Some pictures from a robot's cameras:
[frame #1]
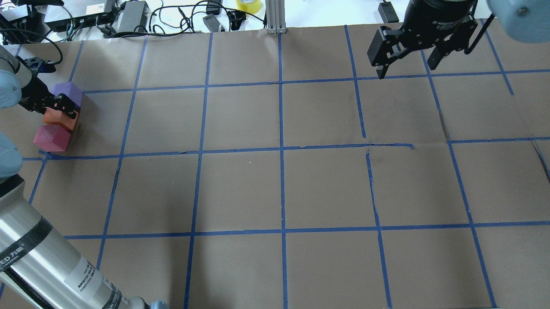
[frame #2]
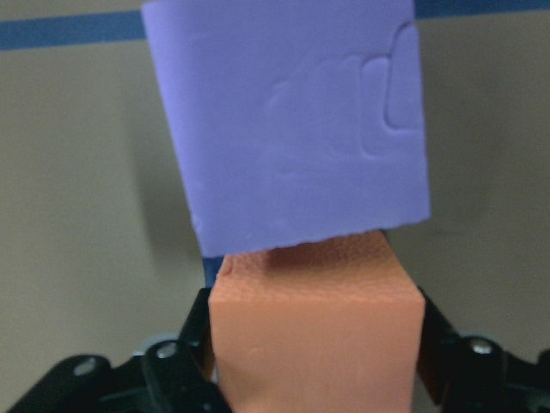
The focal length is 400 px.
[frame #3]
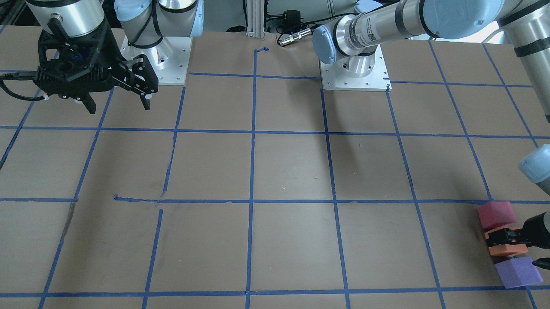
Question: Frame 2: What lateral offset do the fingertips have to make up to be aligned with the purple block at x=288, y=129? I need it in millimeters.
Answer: Something like 9 millimetres to the left.

